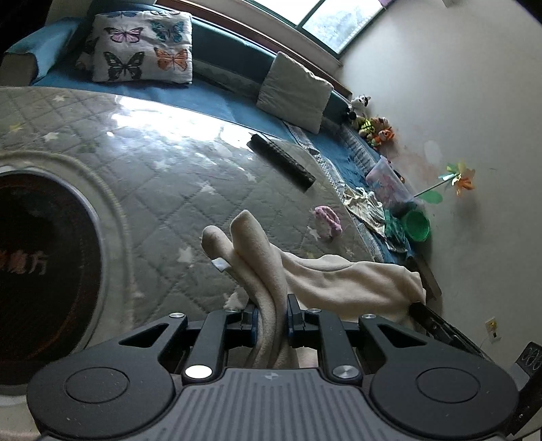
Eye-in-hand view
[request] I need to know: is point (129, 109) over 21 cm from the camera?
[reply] yes
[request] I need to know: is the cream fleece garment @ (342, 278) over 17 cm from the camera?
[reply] yes
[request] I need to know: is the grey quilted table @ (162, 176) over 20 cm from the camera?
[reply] yes
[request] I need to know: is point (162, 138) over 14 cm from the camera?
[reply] yes
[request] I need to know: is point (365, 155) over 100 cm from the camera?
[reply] yes
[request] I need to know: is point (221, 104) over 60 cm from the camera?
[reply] yes
